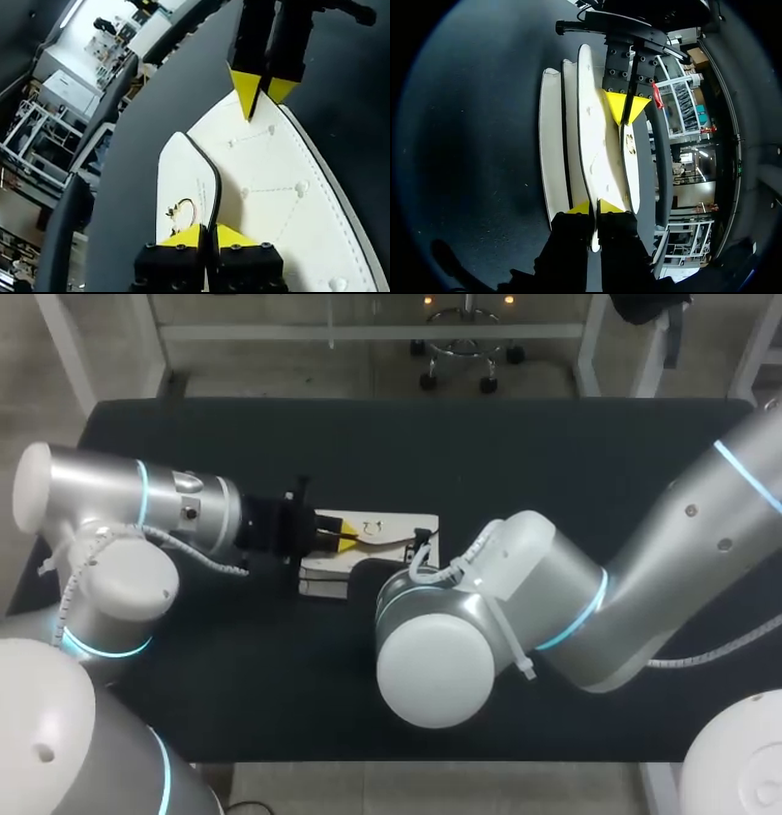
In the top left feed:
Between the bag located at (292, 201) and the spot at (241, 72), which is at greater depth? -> the spot at (241, 72)
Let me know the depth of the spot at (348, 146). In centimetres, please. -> about 13.2 cm
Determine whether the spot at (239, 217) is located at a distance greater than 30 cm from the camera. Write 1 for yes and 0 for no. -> 0
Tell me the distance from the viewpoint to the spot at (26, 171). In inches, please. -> about 89.2 in
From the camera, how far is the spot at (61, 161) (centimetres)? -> about 315.7 cm
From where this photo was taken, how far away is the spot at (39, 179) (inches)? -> about 94.8 in
